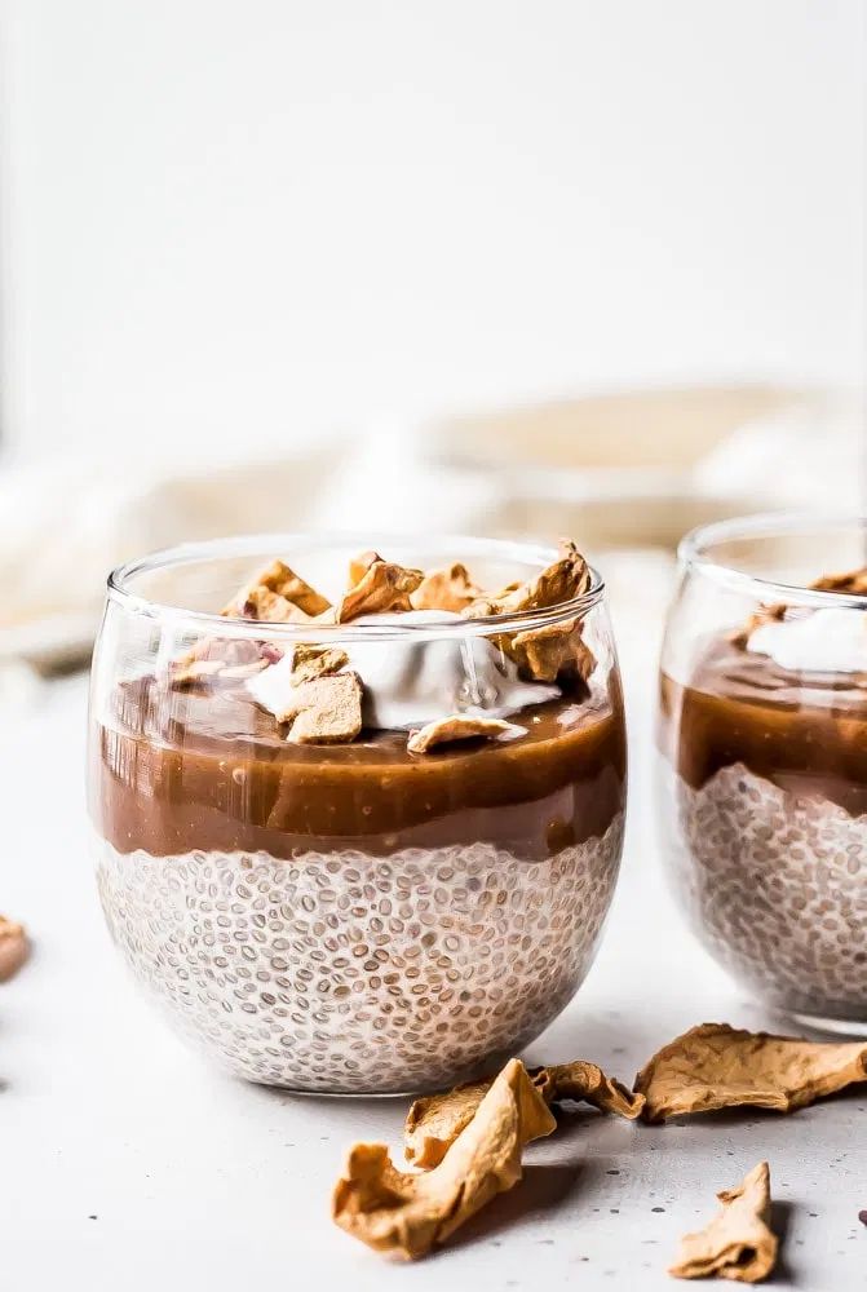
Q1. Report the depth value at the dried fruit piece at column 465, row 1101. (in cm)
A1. 40.6 cm

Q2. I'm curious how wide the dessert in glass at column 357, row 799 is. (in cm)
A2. 8.4 cm

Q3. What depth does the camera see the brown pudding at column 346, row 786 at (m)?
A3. 0.389 m

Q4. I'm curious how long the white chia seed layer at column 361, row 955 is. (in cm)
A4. 7.4 cm

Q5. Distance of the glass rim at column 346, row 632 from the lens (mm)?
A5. 390 mm

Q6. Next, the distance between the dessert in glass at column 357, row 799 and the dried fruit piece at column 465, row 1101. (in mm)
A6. 55 mm

